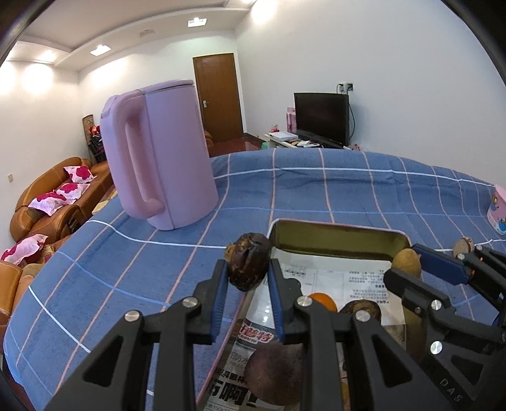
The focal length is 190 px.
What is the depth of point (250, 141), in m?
3.801
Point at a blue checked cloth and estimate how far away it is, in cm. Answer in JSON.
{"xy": [316, 189], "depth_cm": 31.1}
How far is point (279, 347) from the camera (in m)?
0.097
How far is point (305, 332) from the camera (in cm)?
6.5
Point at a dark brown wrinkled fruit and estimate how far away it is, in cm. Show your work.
Location: (248, 265)
Endpoints: (241, 290), (250, 232)
Size in the image = √((250 - 241)² + (290 - 232)²) = 59 px
Real size ≈ 3.6 cm
Distance from the camera = focal length × real size / size in the image = 190 × 3.6 / 59 = 11.6 cm
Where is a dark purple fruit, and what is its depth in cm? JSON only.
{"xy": [273, 372], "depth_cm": 8.1}
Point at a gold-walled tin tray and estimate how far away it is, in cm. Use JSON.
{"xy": [335, 236], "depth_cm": 18.7}
